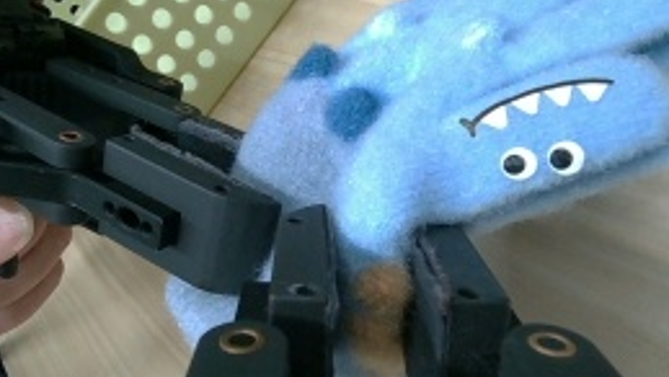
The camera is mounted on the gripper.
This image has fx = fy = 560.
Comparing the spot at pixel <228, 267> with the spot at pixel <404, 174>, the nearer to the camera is the spot at pixel <404, 174>.
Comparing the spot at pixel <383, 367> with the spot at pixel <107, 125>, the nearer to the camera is the spot at pixel <383, 367>.
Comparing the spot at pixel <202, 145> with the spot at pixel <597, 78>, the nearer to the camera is the spot at pixel <597, 78>.
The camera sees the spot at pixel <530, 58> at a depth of 9.0 cm.
